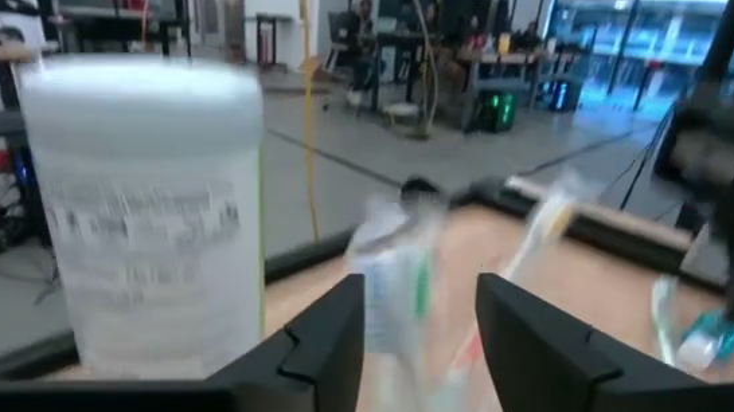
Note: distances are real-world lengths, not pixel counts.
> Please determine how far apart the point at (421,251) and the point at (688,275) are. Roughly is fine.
479mm.
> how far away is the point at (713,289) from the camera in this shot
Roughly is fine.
474mm.
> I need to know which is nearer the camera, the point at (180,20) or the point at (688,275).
The point at (688,275).
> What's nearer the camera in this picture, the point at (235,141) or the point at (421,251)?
The point at (421,251).
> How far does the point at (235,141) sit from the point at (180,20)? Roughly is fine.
3028mm.
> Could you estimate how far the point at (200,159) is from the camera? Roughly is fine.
195mm.
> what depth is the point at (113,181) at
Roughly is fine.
185mm.
